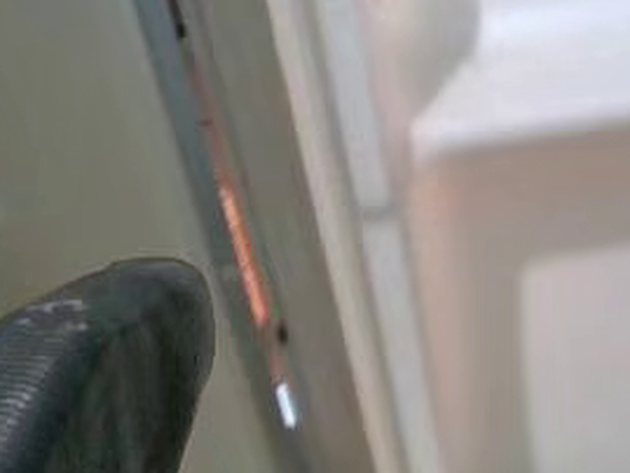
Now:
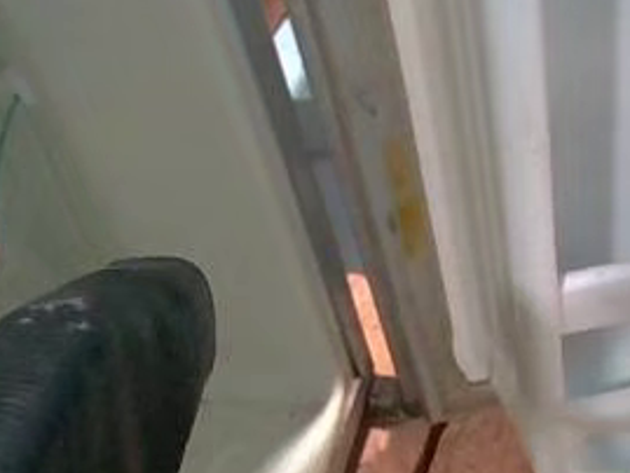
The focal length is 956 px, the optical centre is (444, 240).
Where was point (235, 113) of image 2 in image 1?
[253, 465]
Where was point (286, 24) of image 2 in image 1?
[295, 403]
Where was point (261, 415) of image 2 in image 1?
out of view
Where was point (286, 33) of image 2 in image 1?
[295, 409]
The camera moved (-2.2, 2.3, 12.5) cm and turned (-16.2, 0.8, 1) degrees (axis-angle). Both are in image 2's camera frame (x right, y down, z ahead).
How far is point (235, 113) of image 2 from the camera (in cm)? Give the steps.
In image 1: (253, 465)
Lens distortion: small
Corrected for the turn = (253, 465) rotated by (16.2, -0.8, -1) degrees = (246, 194)
Disparity in y = 194 - 113 = 81 px
Pixels from centre = 194 - 240 = -46 px
Depth = (focal length * move down - pixels from centre * move ahead) / disparity = (956 * 2.3 - (-46) * 12.5) / 81 = (2198.8 - (-575)) / 81 = 2773.8 / 81 = 34.2 cm
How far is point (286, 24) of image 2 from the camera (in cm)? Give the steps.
In image 1: (295, 403)
Lens distortion: small
Corrected for the turn = (295, 403) rotated by (16.2, -0.8, -1) degrees = (283, 133)
Disparity in y = 133 - 24 = 109 px
Pixels from centre = 133 - 240 = -107 px
Depth = (focal length * move down - pixels from centre * move ahead) / disparity = (956 * 2.3 - (-107) * 12.5) / 109 = (2198.8 - (-1337.5)) / 109 = 3536.3 / 109 = 32.4 cm
